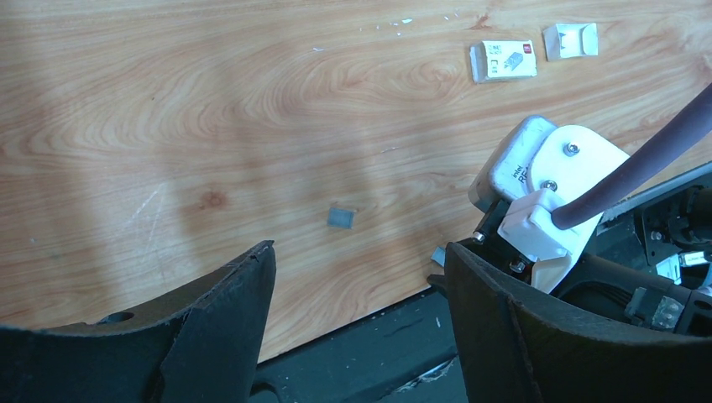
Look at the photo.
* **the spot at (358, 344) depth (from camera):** 275 millimetres.
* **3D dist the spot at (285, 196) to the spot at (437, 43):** 175 millimetres.
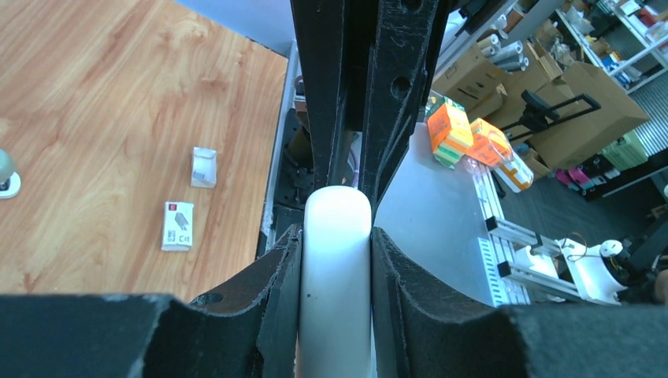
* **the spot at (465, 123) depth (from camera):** 817 millimetres.
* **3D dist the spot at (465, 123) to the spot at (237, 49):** 537 millimetres.
